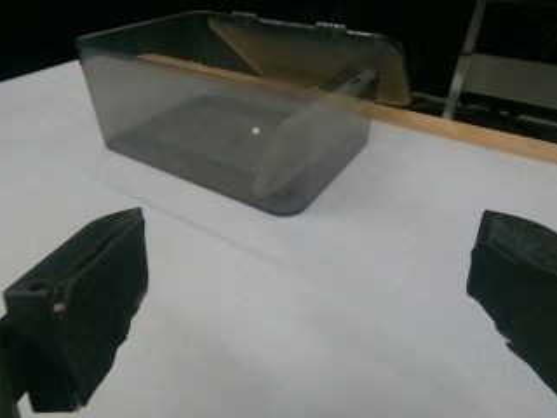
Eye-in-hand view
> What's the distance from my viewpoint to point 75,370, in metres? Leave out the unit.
0.062
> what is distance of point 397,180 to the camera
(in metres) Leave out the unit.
0.331
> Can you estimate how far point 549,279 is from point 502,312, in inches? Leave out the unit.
0.6
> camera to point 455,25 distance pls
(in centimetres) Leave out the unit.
150.4
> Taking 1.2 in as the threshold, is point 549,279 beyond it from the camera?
yep
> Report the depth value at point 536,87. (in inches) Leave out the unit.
56.9
